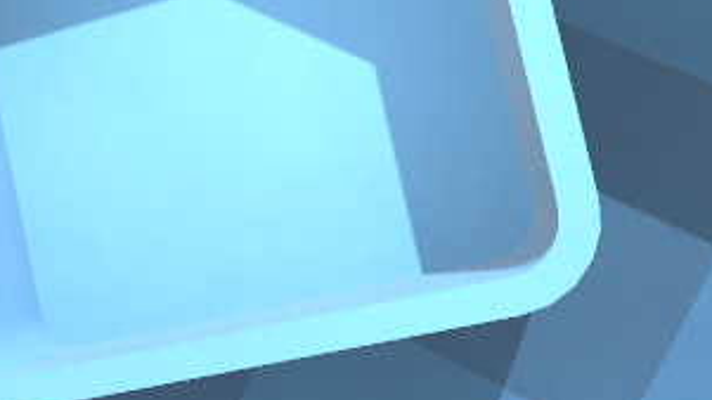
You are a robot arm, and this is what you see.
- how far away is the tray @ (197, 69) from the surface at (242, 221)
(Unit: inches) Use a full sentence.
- A string stretched from the surface at (242, 221) to the tray @ (197, 69) would measure 1.1 inches.
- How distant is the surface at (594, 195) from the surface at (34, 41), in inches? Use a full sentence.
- As the crow flies, the surface at (34, 41) to the surface at (594, 195) is 4.0 inches.
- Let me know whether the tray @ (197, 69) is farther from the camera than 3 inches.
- Yes
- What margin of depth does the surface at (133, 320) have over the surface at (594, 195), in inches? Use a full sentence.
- The additional distance from the camera to the surface at (133, 320), beyond the surface at (594, 195), is 1.5 inches.
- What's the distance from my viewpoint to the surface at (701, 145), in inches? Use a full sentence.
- In camera coordinates, the surface at (701, 145) has a depth of 5.4 inches.
